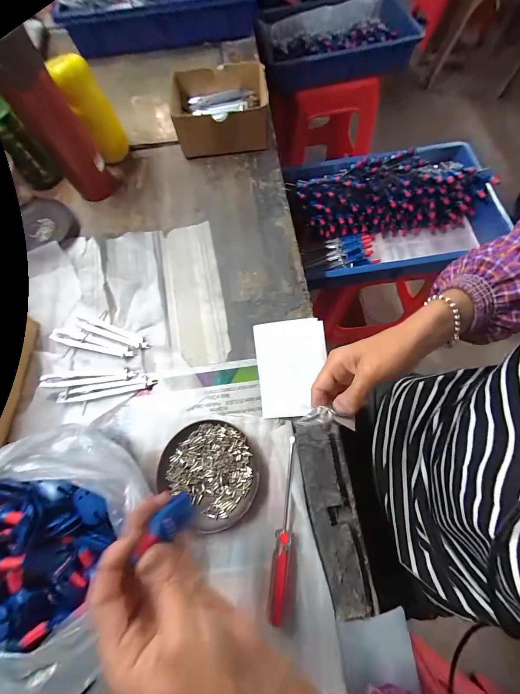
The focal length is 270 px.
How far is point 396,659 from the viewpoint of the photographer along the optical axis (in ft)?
0.841

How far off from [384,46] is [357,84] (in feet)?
0.301

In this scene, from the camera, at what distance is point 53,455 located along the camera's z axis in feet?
0.870

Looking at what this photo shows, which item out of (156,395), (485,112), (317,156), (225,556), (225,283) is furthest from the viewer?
(485,112)

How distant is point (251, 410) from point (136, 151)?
1.655 ft

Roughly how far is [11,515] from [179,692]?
0.194 metres

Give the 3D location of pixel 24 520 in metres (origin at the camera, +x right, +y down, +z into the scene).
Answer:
(-0.202, 0.148, 0.232)

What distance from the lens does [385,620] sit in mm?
279

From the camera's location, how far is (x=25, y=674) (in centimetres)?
20.3

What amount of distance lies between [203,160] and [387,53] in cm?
69.5

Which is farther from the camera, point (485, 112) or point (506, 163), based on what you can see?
point (506, 163)

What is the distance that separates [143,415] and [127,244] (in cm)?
27.5

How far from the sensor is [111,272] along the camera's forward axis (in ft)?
1.363

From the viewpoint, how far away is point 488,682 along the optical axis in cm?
66.2

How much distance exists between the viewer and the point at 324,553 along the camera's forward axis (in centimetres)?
28.6

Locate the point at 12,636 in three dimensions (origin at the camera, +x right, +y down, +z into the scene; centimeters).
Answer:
(-19.7, 23.0, 21.6)

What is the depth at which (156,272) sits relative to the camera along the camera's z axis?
1.370 ft

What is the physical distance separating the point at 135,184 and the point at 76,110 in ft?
0.364

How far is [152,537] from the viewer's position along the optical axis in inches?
7.29

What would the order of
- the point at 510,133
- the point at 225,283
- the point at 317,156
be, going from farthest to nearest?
the point at 510,133
the point at 317,156
the point at 225,283

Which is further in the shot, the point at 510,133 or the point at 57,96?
the point at 510,133

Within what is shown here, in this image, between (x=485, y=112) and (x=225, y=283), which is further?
(x=485, y=112)

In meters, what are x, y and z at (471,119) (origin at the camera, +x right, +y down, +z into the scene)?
(1.046, -1.125, 1.339)
